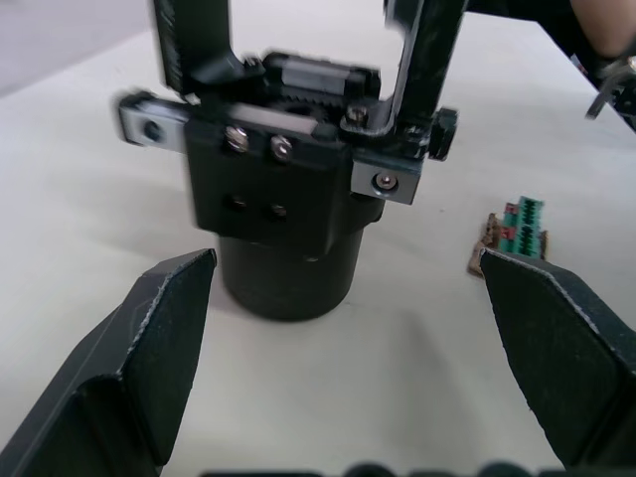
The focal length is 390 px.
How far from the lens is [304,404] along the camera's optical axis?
108 mm

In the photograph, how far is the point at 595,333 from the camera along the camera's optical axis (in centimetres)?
6.2

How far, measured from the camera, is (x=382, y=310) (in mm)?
136

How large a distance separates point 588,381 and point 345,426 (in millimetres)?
63

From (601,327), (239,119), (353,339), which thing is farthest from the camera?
(353,339)

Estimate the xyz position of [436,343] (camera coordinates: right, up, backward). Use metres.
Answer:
(0.038, -0.035, -0.127)

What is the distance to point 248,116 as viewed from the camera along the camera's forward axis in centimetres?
8.5

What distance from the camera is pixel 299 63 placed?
104 millimetres

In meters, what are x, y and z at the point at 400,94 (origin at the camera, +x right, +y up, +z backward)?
(0.018, 0.031, -0.085)

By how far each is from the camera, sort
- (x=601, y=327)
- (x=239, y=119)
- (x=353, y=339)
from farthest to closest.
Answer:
(x=353, y=339)
(x=239, y=119)
(x=601, y=327)

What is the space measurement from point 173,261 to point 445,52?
0.07 m

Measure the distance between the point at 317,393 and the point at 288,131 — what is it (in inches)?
2.90

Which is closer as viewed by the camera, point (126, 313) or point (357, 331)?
point (126, 313)

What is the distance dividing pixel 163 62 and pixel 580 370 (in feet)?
0.36

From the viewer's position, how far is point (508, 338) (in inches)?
3.45

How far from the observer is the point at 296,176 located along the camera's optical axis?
0.272 ft

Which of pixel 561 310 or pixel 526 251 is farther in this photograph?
pixel 526 251

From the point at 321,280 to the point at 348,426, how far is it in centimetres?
4.1

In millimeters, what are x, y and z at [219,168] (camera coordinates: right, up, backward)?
(-23, 15, -86)

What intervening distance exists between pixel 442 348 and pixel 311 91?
8.9 centimetres

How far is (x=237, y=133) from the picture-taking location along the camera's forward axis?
0.272ft

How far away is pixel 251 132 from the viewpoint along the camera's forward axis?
3.22 inches

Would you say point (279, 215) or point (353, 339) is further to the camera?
point (353, 339)
